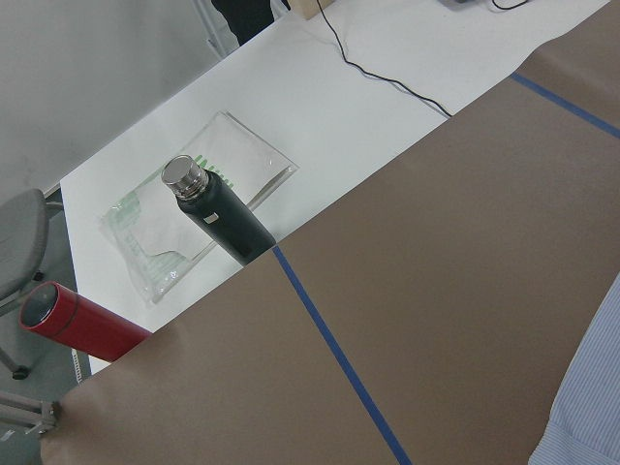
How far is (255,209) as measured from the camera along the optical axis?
81.6cm

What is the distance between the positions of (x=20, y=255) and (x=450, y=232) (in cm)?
155.2

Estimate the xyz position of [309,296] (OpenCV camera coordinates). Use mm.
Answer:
(-1, 76, 553)

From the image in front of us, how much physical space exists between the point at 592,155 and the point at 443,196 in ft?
0.55

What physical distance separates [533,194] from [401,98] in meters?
0.38

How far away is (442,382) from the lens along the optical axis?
444 millimetres

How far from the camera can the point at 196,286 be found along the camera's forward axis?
774 millimetres

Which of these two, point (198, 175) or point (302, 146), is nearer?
point (198, 175)

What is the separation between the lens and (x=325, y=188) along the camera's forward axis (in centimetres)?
78.0

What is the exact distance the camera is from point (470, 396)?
428mm

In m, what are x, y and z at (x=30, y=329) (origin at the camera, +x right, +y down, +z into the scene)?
(-0.337, 0.114, 0.541)

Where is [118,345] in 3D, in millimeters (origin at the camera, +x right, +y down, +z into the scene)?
(-265, 152, 621)

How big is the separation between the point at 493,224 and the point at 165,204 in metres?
0.65

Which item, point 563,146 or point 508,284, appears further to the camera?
point 563,146

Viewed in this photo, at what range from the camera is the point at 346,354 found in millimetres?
497

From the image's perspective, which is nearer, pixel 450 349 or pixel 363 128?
pixel 450 349

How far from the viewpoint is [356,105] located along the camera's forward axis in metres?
0.86

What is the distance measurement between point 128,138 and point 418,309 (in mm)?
896

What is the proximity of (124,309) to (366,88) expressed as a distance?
611 mm

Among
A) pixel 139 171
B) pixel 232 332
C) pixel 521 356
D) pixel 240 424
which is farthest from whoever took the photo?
pixel 139 171

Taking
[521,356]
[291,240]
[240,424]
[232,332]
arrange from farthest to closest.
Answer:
[291,240], [232,332], [240,424], [521,356]

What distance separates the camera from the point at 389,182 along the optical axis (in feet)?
1.96

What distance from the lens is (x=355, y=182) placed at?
2.496 ft
